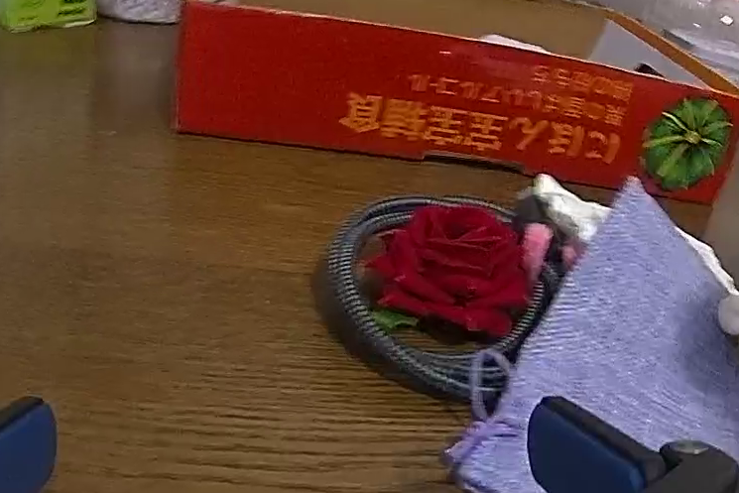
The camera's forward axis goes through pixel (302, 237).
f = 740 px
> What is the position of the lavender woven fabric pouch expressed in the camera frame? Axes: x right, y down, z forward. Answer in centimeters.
[10.9, 3.8, 22.1]
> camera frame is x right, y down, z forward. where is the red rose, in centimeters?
[5.3, 1.4, 24.1]
